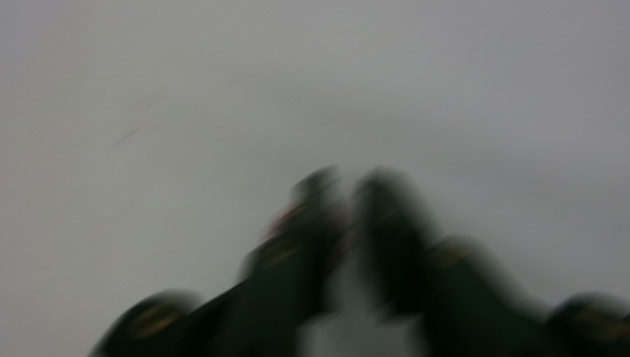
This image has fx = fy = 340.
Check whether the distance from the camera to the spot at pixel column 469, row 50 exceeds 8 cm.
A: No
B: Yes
B

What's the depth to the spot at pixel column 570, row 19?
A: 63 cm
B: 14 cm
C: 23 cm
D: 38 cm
B

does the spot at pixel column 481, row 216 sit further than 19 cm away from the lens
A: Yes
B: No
B

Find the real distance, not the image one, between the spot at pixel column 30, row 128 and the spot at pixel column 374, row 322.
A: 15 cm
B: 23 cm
A

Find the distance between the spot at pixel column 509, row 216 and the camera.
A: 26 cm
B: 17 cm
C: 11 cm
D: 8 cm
C

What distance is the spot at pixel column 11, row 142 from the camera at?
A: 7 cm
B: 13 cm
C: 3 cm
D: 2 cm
B

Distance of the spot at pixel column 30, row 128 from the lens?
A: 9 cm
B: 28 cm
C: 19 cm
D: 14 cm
D

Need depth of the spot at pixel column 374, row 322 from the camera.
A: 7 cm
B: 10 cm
B

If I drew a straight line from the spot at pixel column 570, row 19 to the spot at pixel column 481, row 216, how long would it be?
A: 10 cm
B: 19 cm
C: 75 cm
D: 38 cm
A

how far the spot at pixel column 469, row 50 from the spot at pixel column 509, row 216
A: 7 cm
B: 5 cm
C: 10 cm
A

